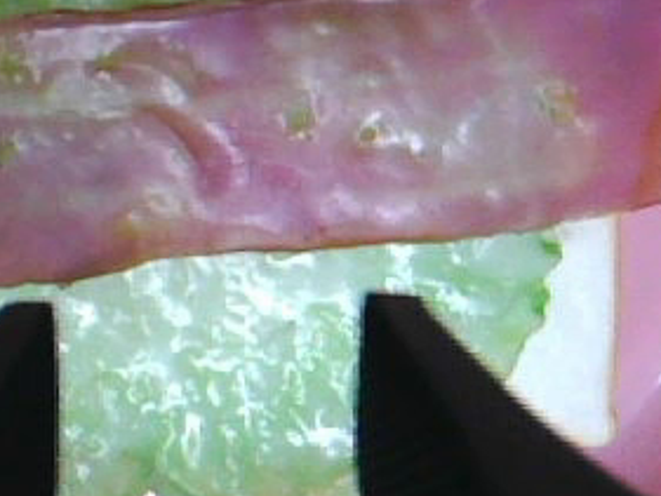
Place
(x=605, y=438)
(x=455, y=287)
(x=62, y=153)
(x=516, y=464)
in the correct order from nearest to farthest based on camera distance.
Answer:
(x=516, y=464) < (x=62, y=153) < (x=455, y=287) < (x=605, y=438)

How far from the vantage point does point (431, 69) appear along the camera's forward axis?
0.181 m

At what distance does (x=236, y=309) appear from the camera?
7.74 inches

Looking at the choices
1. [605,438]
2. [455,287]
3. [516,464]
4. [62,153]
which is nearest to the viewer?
[516,464]

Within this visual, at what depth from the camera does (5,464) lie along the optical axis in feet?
0.311

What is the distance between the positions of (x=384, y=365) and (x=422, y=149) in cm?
8.0

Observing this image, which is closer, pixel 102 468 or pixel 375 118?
pixel 375 118

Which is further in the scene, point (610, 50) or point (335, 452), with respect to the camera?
point (335, 452)

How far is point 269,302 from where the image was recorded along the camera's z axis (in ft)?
0.646

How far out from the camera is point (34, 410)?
105 millimetres

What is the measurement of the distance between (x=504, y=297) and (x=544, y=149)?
3.0 centimetres

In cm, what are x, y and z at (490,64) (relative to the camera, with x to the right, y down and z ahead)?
(2.5, -2.9, 18.2)

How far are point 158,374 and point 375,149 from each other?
0.054m

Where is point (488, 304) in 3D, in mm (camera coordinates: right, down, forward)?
(27, 9, 206)

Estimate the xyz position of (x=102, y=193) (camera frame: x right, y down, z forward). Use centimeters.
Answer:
(-3.5, -0.8, 17.9)

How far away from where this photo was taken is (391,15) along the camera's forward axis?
0.581 ft

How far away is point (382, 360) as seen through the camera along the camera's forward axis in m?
0.111

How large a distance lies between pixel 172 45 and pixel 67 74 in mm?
17

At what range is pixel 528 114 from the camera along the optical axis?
18.6 cm

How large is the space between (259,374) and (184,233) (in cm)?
3.1

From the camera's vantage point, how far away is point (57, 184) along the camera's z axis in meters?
0.176

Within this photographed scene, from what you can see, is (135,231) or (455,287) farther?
(455,287)

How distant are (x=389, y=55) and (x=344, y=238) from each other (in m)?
0.031
